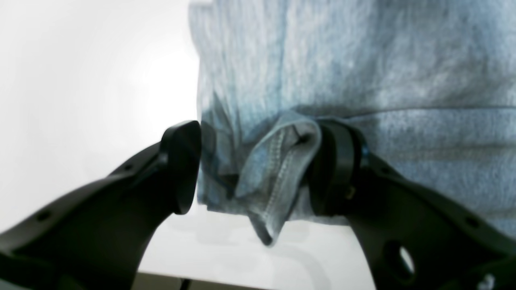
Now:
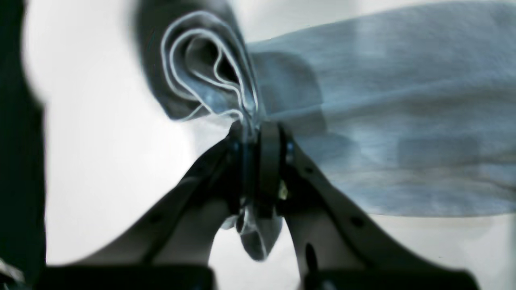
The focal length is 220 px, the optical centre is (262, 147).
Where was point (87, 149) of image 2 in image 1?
out of view
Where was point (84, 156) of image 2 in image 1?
out of view
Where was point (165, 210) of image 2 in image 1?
on the gripper
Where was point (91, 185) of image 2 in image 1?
out of view
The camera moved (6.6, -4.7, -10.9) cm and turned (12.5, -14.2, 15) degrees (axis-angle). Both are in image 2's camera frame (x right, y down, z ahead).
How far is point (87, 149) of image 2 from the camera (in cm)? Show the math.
In image 1: out of view, so can't triangulate
Depth by eye ≈ 25.2 cm
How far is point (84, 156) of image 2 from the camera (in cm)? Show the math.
In image 1: out of view, so can't triangulate
Depth by eye ≈ 25.5 cm
